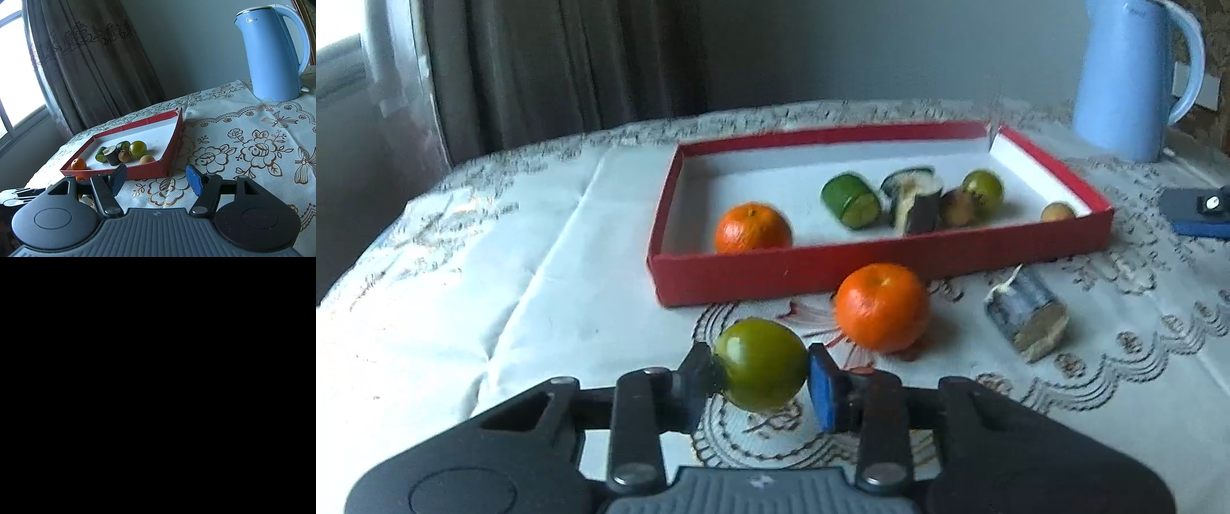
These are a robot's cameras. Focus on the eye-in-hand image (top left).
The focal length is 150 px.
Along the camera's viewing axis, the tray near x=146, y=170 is 0.222 m out.
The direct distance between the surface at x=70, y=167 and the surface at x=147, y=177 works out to 0.271 m.
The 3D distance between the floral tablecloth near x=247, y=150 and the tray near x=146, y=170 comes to 0.159 m.
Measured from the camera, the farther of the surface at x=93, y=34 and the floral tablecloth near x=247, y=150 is the surface at x=93, y=34.
